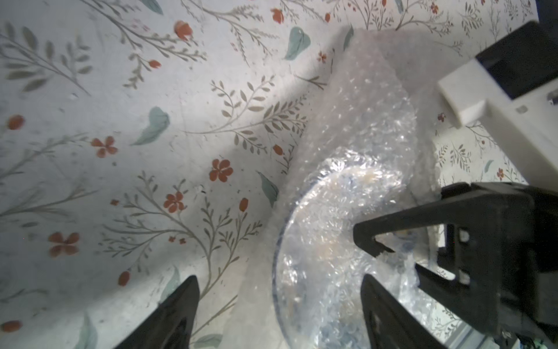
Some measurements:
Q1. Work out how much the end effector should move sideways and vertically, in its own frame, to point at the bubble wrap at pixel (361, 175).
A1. 52 millimeters to the right, then 32 millimeters up

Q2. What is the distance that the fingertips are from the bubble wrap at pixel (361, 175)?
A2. 78 millimeters

